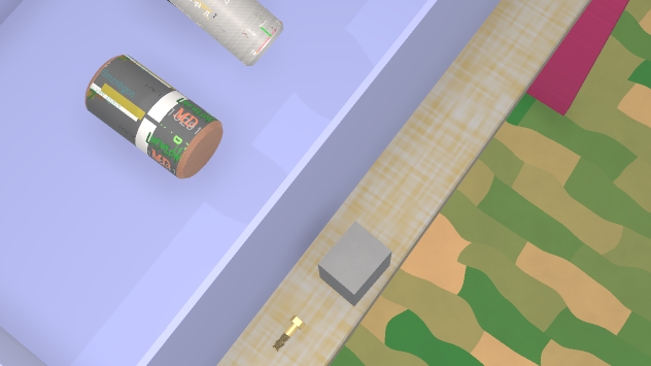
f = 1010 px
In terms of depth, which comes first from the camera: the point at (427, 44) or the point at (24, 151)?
The point at (427, 44)
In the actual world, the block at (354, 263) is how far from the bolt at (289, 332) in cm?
Roughly 9.3 centimeters
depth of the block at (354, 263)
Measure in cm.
Roughly 88.3 centimeters
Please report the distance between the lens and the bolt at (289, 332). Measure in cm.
Roughly 91.6 centimeters
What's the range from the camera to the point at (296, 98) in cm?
Roughly 99.0 centimeters
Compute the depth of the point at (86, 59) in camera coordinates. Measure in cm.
Roughly 100.8 centimeters
